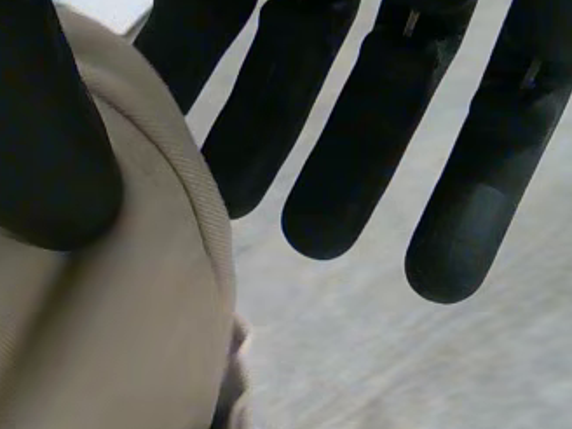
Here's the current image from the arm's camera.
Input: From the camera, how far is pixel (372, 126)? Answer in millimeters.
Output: 132 mm
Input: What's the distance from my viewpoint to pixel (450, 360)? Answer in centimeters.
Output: 64.2 cm
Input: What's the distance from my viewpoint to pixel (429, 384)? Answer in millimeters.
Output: 642 mm
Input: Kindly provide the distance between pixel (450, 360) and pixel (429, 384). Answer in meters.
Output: 0.030 m
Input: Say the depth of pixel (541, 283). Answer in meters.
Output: 0.635 m
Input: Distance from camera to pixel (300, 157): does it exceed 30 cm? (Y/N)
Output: Y
